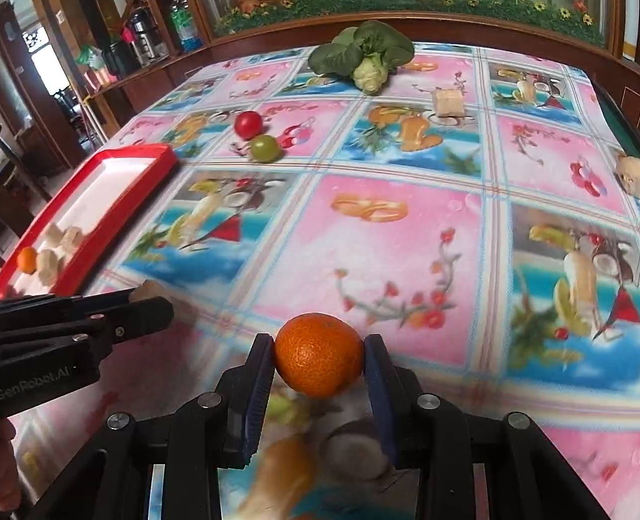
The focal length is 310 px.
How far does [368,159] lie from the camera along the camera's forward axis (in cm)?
24.1

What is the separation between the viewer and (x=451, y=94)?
252mm

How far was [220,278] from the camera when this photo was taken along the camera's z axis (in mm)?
193

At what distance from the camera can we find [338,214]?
0.208 meters

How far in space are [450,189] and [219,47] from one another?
56.65 inches

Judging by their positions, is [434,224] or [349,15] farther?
[349,15]

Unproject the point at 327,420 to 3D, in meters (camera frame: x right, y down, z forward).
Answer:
(0.004, 0.074, 0.129)

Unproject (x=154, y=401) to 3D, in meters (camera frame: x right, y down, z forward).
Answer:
(-0.095, 0.081, 0.146)

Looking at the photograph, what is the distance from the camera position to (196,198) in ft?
0.839

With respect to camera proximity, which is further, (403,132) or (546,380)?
(403,132)

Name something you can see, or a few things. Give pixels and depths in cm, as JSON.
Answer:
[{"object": "tray", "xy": [136, 153], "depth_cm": 31.7}]

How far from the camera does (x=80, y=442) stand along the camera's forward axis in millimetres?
129

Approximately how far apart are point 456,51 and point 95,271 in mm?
527

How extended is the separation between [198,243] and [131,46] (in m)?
1.805

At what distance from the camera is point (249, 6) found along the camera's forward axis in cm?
99.4

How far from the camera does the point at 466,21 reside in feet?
2.446

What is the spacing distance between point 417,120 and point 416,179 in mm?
98

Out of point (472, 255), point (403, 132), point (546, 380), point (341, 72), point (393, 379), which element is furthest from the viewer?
point (341, 72)
